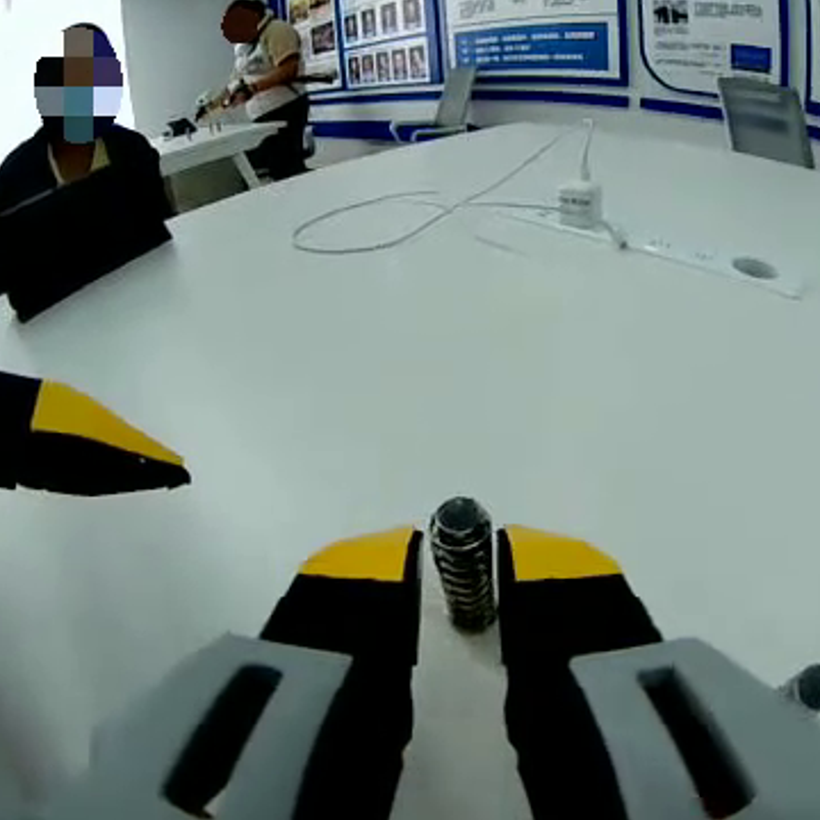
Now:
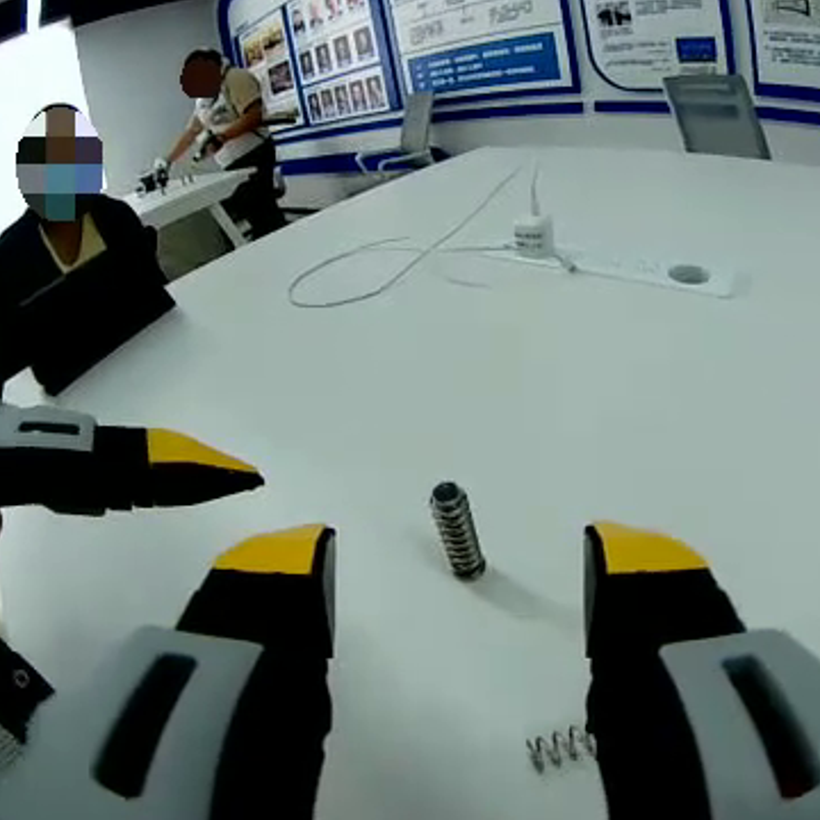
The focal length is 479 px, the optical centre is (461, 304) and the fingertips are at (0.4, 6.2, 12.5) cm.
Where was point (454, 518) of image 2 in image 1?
[466, 553]
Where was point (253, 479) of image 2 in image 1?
[174, 470]
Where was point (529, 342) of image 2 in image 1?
[568, 317]
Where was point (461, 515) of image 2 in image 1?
[477, 551]
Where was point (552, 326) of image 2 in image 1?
[596, 302]
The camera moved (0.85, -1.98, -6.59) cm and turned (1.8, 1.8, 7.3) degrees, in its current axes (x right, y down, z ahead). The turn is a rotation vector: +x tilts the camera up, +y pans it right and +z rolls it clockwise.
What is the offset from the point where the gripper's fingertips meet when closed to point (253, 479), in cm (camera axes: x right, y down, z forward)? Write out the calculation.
Same point in image 1: (174, 470)
Lens distortion: too large to triangulate
Depth by eye ≈ 16.7 cm
Right of the camera ≈ -8.2 cm
Down from the camera ≈ 6.9 cm
From the fingertips = (right, down, depth) - fingertips = (-8.2, 6.9, 16.7) - (0.4, 6.2, 12.5) = (-8.6, 0.7, 4.2) cm
Between the fingers? no
